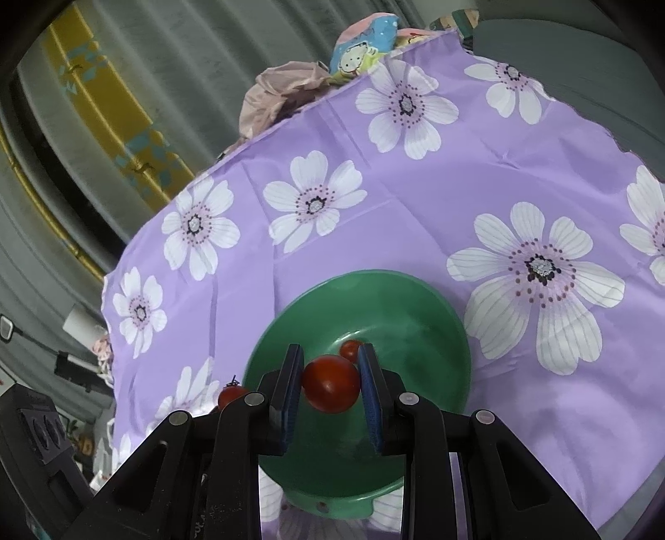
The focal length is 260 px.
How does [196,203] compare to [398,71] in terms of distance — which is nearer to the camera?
[398,71]

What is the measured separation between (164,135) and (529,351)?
1.224 meters

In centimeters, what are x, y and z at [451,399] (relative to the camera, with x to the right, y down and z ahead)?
(10.4, 9.9, 18.8)

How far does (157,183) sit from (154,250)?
1.439 feet

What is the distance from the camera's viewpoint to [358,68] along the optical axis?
0.400 metres

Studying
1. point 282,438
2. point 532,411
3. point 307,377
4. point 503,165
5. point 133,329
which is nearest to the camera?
point 282,438

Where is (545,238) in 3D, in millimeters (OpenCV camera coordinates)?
(282, -62, 247)

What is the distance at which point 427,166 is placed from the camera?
1.516ft

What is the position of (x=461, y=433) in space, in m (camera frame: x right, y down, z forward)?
(0.041, 0.047, 0.063)

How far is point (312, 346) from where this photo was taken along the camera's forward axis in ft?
0.921

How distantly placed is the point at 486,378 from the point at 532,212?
26.3 cm

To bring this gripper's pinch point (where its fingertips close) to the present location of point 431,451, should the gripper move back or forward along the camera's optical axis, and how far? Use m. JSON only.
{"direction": "back", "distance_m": 0.076}

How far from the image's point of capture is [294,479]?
0.496 feet

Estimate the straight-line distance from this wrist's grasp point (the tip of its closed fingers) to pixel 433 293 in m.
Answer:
0.103

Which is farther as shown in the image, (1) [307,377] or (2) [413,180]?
(2) [413,180]

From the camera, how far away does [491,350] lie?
206 millimetres

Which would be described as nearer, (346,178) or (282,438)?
(282,438)

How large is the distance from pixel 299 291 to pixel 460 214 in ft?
0.896

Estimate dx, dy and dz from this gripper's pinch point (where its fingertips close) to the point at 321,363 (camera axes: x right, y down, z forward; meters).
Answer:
(-0.006, -0.001, -0.019)

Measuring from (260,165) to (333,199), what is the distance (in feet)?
0.617

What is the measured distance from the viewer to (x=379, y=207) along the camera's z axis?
43.6 centimetres

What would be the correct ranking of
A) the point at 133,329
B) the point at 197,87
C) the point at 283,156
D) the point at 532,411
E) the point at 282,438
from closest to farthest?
the point at 282,438, the point at 532,411, the point at 283,156, the point at 133,329, the point at 197,87

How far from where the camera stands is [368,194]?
1.589 feet

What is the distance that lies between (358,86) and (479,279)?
0.463 meters

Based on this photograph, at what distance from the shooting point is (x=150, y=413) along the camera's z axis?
0.385 meters

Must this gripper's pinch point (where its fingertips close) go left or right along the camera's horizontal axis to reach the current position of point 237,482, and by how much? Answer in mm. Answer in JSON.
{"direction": "left", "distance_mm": 23}

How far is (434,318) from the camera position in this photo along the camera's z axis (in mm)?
204
